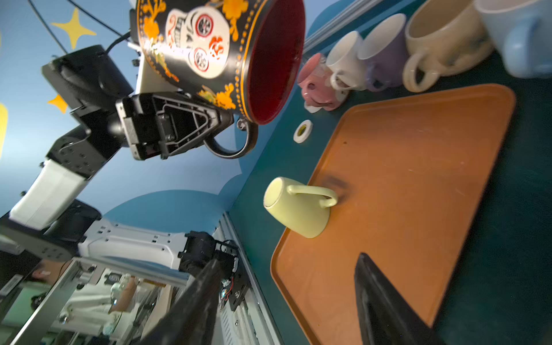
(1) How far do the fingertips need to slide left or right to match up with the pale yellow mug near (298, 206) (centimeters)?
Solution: right: 3.5
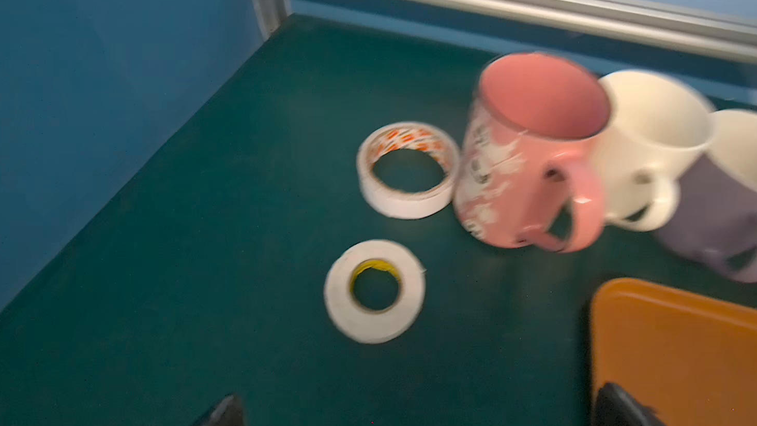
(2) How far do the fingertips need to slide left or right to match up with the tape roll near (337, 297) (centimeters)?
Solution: left: 5.7
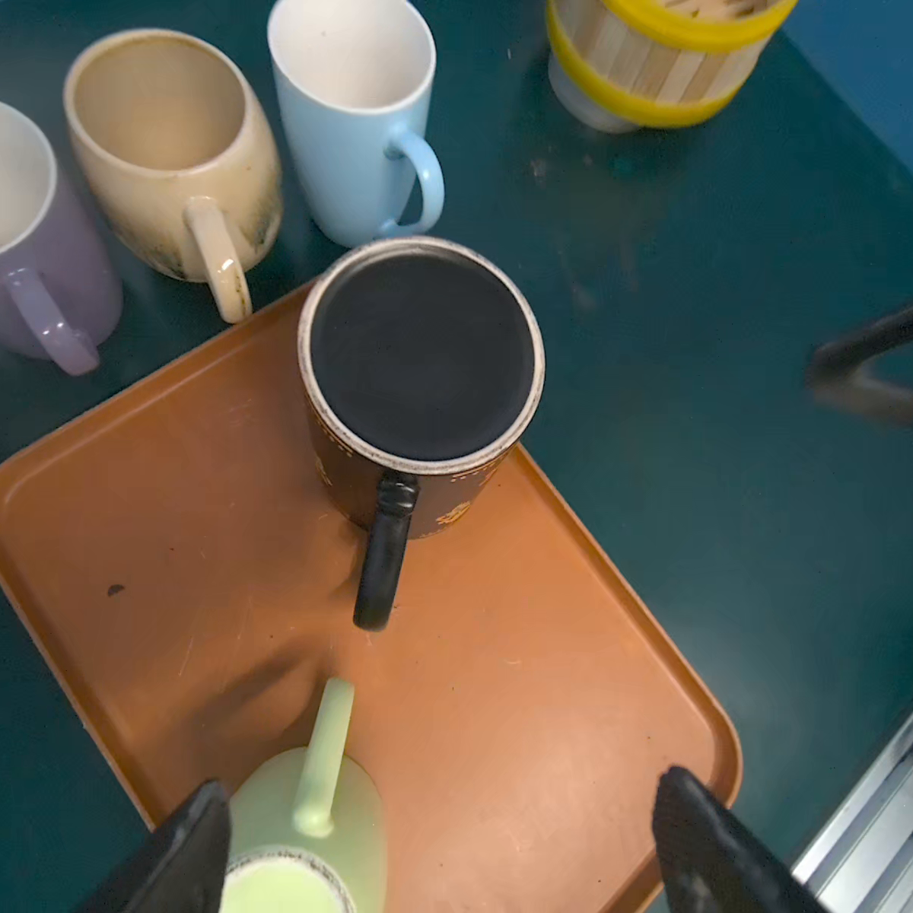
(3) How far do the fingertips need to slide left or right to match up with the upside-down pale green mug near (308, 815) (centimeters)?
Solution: left: 4.6
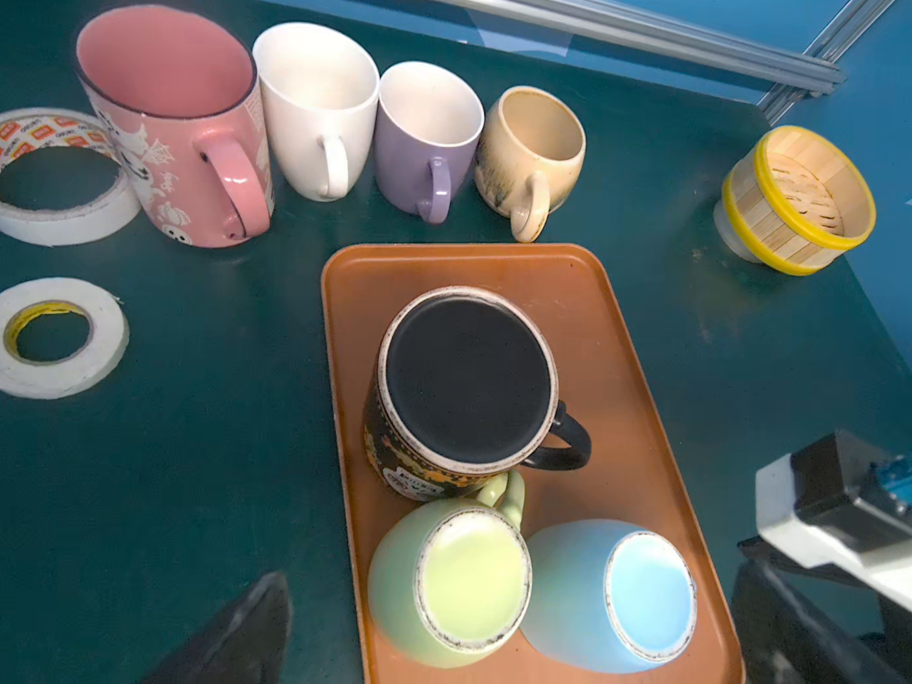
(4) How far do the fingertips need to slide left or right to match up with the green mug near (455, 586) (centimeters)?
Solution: left: 2.5
